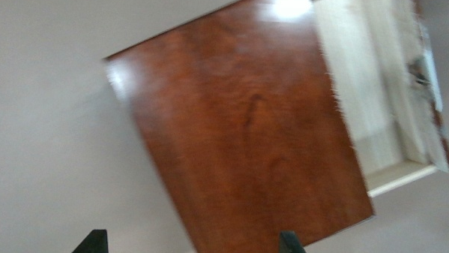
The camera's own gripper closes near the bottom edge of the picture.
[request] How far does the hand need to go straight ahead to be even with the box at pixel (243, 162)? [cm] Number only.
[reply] 22.4
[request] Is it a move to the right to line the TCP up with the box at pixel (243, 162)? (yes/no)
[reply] yes
